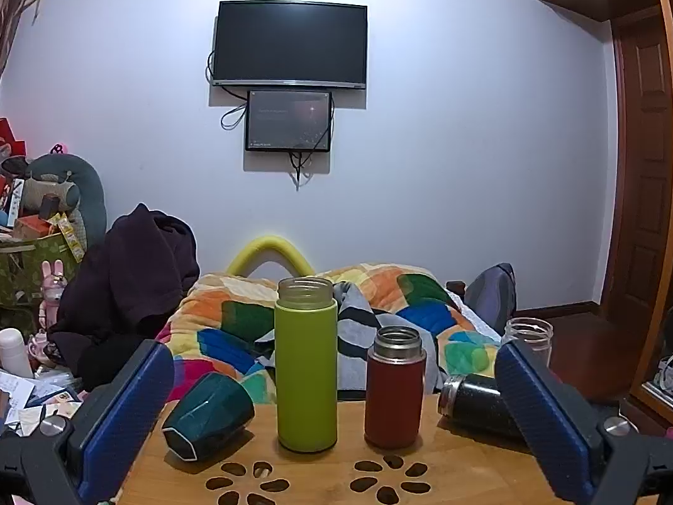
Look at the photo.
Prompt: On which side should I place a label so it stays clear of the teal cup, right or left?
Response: right

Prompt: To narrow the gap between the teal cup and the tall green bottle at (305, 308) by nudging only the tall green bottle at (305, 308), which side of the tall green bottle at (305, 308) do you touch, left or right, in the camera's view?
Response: right

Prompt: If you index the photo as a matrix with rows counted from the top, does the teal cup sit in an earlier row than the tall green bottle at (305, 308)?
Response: no

